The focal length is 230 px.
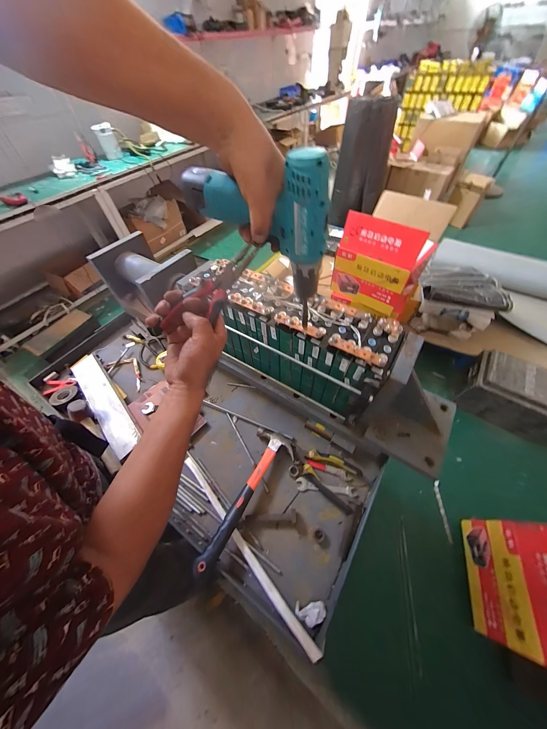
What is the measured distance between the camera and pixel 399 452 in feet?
1.65

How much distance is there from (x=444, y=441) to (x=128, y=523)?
0.59 meters

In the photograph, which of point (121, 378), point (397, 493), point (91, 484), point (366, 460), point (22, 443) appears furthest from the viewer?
point (397, 493)

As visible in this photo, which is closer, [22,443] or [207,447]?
[22,443]

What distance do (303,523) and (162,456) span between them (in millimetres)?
401

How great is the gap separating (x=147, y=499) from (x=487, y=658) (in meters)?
1.27

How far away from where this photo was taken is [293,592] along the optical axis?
460 millimetres

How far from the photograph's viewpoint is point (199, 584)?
2.325 feet

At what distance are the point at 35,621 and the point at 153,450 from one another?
0.15 meters

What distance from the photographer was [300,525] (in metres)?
0.54

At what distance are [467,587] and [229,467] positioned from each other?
3.432 feet

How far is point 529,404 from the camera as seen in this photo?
1.08 metres

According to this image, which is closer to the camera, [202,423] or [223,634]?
[202,423]

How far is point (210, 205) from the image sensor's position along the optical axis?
315 millimetres

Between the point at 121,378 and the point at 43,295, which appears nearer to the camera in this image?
the point at 121,378

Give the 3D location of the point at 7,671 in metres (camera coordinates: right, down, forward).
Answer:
(-0.181, 0.209, 0.158)

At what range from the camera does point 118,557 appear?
0.865 feet

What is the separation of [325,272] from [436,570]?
1.90 meters

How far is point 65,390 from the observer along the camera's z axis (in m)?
0.75

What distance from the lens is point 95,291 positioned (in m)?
2.02

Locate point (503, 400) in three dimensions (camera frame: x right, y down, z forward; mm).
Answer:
(1132, 176, 1146)

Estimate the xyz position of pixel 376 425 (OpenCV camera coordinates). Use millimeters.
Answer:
(236, 142, 536)

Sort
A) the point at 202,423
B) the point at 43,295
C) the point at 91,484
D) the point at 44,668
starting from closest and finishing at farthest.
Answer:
the point at 44,668
the point at 91,484
the point at 202,423
the point at 43,295
